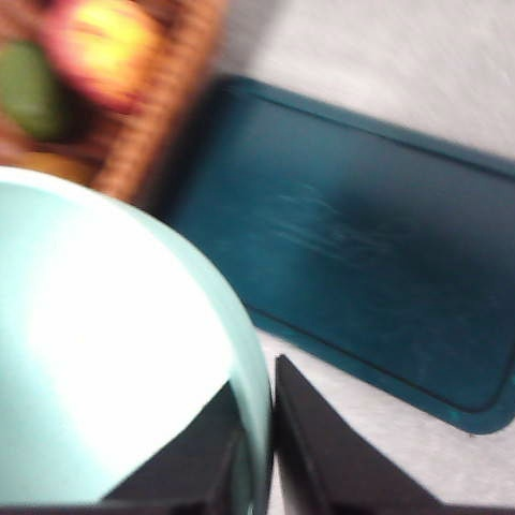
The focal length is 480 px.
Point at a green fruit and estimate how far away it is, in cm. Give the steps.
Location: (28, 90)
Opposite edges: (2, 107), (56, 78)
Apparent size = √((56 − 2)² + (107 − 78)²) = 61 px
Actual size ≈ 4.4 cm
Depth = focal length × actual size / apparent size = 480 × 4.4 / 61 = 34.6 cm
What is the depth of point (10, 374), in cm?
14.7
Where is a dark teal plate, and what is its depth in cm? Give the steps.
Location: (405, 254)
Opposite edges: (317, 354), (404, 130)
Apparent size = √((404 − 317)² + (354 − 130)²) = 240 px
Actual size ≈ 15.9 cm
Depth = focal length × actual size / apparent size = 480 × 15.9 / 240 = 31.8 cm
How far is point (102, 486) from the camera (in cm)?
14.1
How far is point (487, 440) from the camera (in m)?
0.281
